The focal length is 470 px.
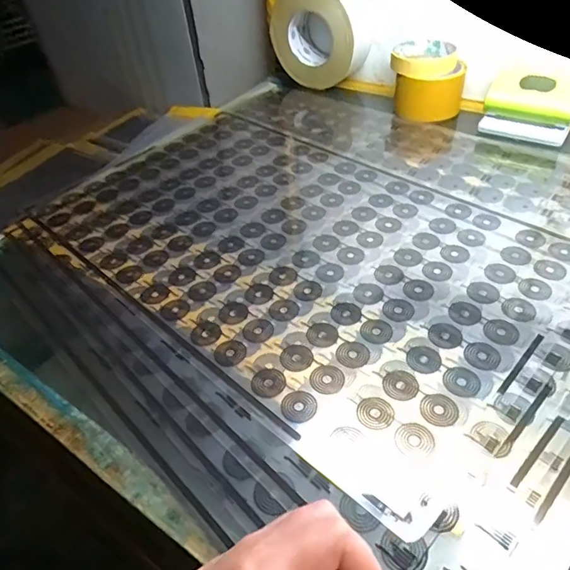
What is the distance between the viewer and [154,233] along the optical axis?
489mm

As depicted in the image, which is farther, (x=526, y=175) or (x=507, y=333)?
(x=526, y=175)

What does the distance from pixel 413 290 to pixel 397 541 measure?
0.659 ft

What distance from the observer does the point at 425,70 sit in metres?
0.602

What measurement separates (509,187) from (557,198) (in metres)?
0.046

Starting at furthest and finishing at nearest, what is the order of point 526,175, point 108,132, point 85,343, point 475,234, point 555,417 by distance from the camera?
point 108,132 → point 526,175 → point 475,234 → point 85,343 → point 555,417

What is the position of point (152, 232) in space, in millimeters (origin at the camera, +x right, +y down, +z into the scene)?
(-139, -55, 491)

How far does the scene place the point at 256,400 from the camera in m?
0.330

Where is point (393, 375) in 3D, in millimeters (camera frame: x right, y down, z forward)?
(78, 65, 334)

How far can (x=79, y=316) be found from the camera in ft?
1.374

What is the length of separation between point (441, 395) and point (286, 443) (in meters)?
0.110

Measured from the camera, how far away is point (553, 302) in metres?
0.373

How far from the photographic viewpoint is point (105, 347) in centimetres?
38.5

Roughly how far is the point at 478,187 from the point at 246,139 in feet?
0.986

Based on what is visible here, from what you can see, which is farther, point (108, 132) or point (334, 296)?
point (108, 132)

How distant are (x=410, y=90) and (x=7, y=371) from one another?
565 millimetres

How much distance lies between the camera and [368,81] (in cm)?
72.3

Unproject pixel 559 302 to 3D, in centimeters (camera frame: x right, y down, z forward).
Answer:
(21.9, 1.4, 37.3)

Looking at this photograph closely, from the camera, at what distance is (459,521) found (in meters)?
0.261

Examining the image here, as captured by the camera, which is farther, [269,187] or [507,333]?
[269,187]

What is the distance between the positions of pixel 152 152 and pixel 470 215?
0.407 meters

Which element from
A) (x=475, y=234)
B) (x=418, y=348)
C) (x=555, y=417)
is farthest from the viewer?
(x=475, y=234)

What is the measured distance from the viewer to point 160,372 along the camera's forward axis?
357 millimetres
